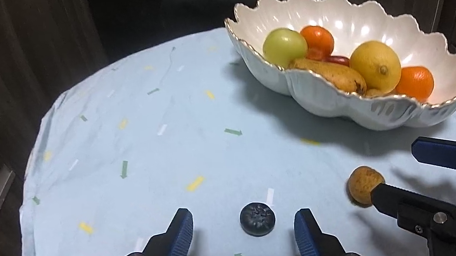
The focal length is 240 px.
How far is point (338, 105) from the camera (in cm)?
15.4
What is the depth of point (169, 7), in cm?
45.7
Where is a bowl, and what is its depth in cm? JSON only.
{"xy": [436, 52], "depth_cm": 21.1}
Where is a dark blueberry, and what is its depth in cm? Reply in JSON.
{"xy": [257, 219], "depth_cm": 13.9}
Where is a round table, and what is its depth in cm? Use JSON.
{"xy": [130, 130], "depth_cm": 21.1}
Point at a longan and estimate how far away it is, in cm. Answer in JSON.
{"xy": [363, 186], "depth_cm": 14.1}
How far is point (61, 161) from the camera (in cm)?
18.6
